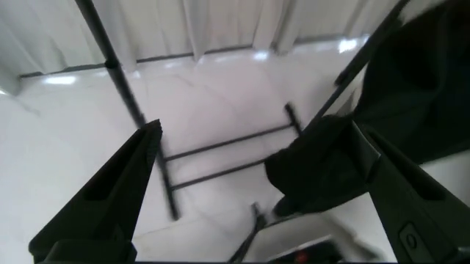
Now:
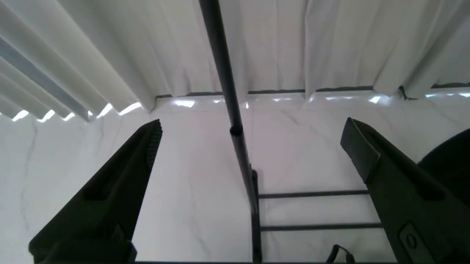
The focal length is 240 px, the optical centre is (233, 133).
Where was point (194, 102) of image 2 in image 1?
[74, 78]
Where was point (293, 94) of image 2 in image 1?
[183, 59]
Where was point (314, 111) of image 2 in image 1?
[206, 73]
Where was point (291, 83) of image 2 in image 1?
[179, 47]
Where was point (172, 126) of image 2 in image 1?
[50, 106]
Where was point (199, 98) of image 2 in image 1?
[80, 73]
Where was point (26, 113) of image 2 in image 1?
out of view
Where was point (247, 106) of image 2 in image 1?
[138, 75]
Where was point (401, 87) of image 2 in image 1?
[272, 43]
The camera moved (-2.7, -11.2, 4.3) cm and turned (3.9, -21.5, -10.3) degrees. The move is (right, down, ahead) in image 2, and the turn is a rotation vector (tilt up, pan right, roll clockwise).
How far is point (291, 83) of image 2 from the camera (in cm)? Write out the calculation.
Same point in image 1: (179, 47)
Lens distortion: small
With the camera's turn undone = (179, 47) rotated by (-3.9, 21.5, 10.3) degrees = (284, 65)
Parallax in y = 65 - 83 = -18 px
Pixels from centre = 65 - 133 = -68 px
Depth = (focal length * move down - pixels from centre * move ahead) / parallax = (240 * (-11.2) - (-68) * 4.3) / (-18) = (-2688 - (-292.4)) / (-18) = -2395.6 / (-18) = 133.1 cm
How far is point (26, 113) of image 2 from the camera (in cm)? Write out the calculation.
Same point in image 1: out of view, so can't triangulate
Depth ≈ 151.8 cm
